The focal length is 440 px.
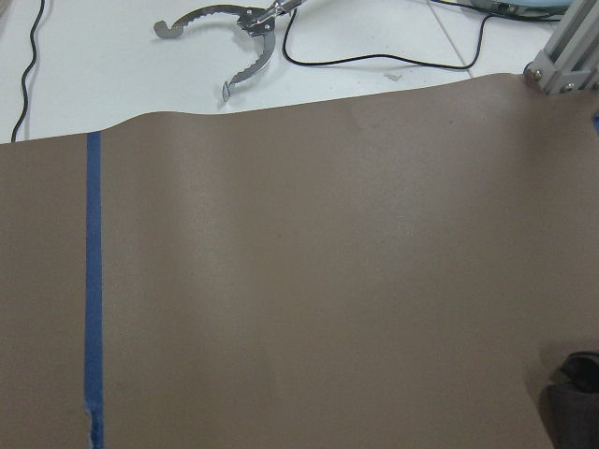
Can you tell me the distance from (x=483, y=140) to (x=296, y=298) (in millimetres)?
200

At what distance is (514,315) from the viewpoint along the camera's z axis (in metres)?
0.275

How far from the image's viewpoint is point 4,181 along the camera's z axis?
0.308 meters

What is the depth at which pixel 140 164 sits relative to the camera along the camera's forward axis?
1.050ft

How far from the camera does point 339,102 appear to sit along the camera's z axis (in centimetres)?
36.0

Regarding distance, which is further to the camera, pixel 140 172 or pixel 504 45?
pixel 504 45

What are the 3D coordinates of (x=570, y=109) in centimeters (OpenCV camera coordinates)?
(22.8, -9.9, 36.5)

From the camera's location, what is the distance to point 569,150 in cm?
34.4

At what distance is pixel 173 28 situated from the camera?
0.534m

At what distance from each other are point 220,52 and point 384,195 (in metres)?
0.332

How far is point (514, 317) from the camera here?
27.5 cm

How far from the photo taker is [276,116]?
0.350m

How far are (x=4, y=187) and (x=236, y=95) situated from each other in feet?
0.881

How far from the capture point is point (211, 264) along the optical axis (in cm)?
28.4

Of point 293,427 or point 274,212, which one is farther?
point 274,212

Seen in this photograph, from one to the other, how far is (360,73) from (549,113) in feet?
0.772

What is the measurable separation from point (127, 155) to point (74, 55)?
0.289 meters

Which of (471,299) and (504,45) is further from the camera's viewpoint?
(504,45)

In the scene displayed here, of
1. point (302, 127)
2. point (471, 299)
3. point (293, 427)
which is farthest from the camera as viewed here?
point (302, 127)

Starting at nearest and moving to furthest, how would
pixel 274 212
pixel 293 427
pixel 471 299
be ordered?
1. pixel 293 427
2. pixel 471 299
3. pixel 274 212

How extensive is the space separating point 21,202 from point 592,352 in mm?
385

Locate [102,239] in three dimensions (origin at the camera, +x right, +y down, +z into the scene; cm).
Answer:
(-13.1, 0.9, 28.9)

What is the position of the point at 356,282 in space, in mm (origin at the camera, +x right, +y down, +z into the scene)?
(36, 36, 282)
